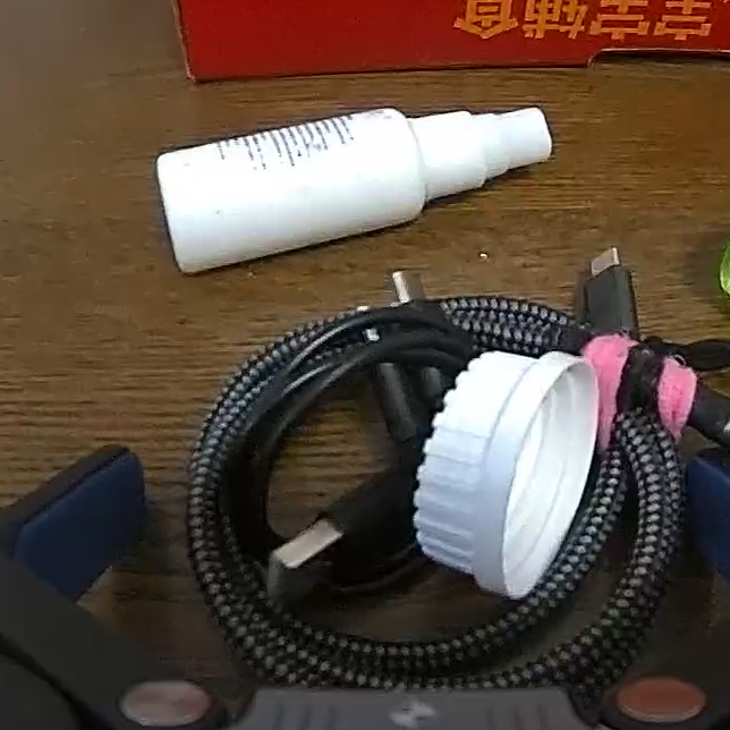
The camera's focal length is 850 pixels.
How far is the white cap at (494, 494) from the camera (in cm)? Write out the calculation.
Real size ≈ 3.5 cm
Edges: (469, 572), (541, 356)
Size in the image = √((541 − 469)² + (572 − 356)²) = 228 px
Distance from the camera = focal length × real size ÷ size in the image = 850 × 3.5 ÷ 228 = 13.0 cm
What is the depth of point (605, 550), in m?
0.140
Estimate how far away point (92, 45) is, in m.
0.291
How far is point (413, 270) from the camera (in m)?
0.202
